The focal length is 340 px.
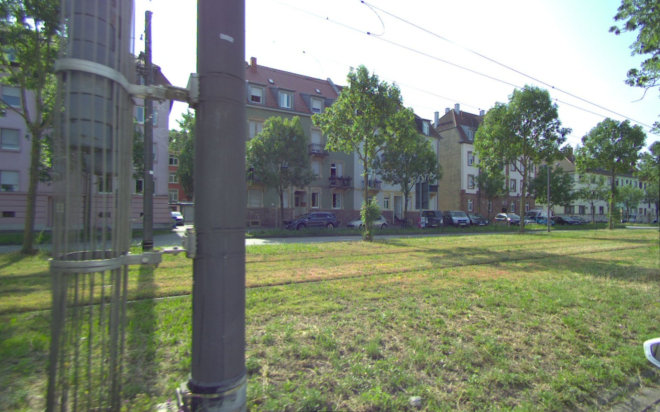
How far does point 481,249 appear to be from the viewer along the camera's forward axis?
1132 cm

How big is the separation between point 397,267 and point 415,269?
1.92 ft

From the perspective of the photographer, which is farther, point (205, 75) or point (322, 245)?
point (322, 245)

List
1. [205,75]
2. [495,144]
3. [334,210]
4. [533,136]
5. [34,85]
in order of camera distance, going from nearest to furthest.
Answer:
1. [34,85]
2. [205,75]
3. [495,144]
4. [533,136]
5. [334,210]

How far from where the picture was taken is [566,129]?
22.0 meters

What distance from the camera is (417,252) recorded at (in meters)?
10.5

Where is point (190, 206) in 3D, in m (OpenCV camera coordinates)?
(-0.83, -0.01, 1.97)

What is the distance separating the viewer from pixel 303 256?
31.7 ft

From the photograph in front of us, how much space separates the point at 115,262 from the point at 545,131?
2558 centimetres

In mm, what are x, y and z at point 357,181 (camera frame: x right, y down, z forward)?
(3021, -3134, 41486)

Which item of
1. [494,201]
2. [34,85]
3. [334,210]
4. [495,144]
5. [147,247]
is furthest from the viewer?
[494,201]

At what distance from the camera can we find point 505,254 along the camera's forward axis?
33.3 feet

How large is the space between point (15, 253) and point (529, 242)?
1776cm

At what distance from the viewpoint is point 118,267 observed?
7.49m

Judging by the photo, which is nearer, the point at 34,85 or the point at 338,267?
the point at 34,85

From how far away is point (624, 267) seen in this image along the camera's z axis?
26.0ft

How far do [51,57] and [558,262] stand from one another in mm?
10037

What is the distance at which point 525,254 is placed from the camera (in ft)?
34.5

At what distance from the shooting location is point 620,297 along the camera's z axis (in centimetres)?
543

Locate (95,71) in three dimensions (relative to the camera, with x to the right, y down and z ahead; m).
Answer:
(-1.13, -0.63, 1.62)

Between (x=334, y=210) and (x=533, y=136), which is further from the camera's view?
(x=334, y=210)

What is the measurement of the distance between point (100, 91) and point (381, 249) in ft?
34.3

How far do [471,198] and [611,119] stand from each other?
24.0 metres
